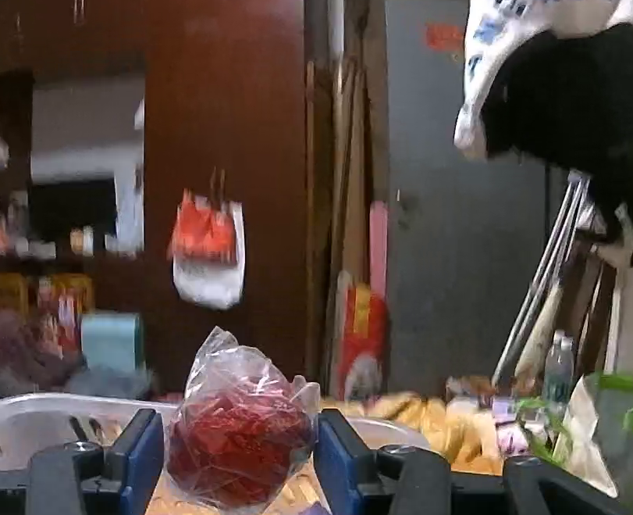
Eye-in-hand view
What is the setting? A cluttered room in a home
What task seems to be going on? The gripper seems to be picking up or moving a clear plastic bag of something red.
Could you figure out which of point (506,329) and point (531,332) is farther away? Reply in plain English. Point (506,329) lies farther out.
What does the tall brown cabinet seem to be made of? It seems to be made of dark reddish-brown wood.
